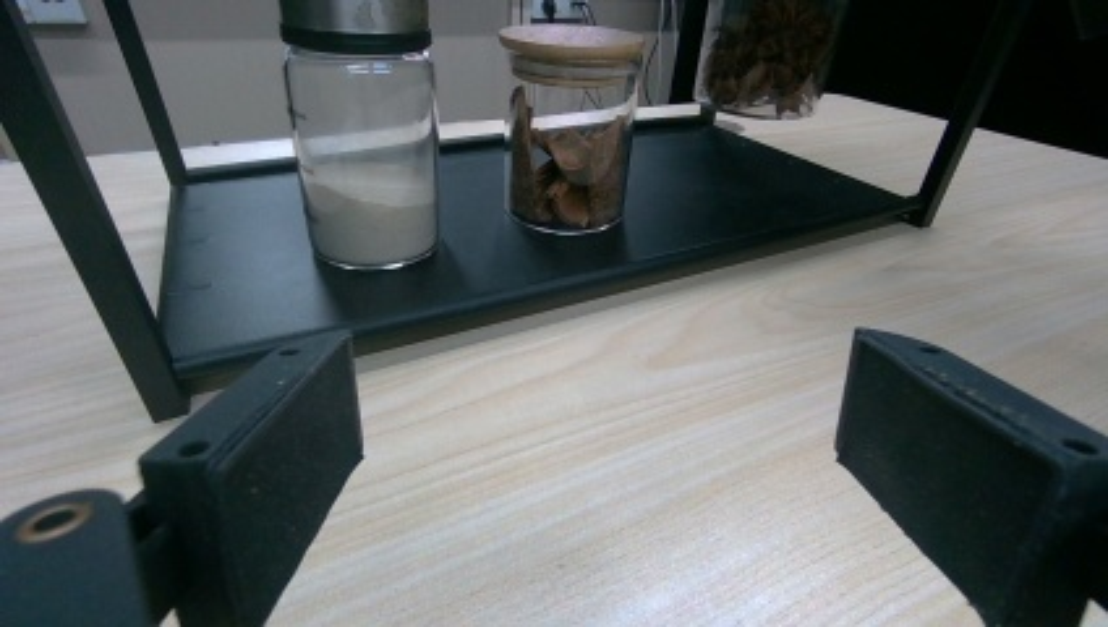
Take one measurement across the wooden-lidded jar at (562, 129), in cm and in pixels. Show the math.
Real size ~ 5.9 cm
Edges: (508, 129), (631, 129)
Apparent size = 631 - 508 = 123 px
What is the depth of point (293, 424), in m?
0.074
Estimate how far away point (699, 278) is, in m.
0.273
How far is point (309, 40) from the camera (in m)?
0.198
